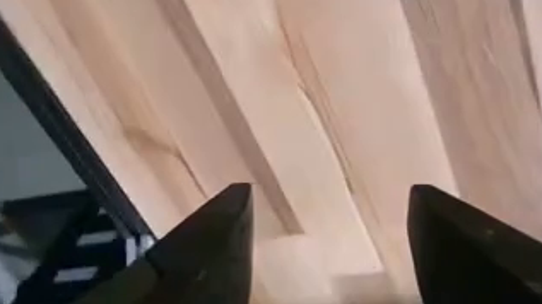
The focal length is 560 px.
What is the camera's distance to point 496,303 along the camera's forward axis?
2.88 inches

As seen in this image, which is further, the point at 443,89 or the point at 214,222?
the point at 443,89

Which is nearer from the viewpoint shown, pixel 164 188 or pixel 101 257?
pixel 164 188

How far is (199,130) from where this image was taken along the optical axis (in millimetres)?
283

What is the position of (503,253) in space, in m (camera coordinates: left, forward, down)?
(-0.031, 0.075, 0.014)

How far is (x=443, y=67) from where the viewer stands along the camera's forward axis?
0.748ft

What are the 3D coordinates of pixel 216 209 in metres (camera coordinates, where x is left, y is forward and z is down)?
(0.009, 0.093, 0.009)

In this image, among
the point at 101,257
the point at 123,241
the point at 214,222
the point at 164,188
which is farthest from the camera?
the point at 101,257

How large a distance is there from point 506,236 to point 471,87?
0.534 ft

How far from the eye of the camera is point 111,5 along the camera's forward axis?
0.250 meters

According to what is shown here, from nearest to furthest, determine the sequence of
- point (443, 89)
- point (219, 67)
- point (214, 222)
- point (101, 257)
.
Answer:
point (214, 222)
point (443, 89)
point (219, 67)
point (101, 257)

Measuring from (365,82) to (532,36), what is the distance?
70mm

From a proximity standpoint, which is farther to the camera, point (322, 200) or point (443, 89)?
point (322, 200)

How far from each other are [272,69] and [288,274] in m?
0.140

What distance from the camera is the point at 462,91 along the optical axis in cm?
23.3

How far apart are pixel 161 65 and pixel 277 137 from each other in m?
0.066

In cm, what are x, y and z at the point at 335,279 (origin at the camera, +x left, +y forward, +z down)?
(-3.8, 32.8, 7.3)

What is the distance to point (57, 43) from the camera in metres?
0.271

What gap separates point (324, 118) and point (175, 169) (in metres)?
0.093

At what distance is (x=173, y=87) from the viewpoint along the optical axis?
27.0cm

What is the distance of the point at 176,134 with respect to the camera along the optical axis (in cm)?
28.8

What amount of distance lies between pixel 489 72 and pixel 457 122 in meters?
0.028

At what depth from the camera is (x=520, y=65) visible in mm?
219
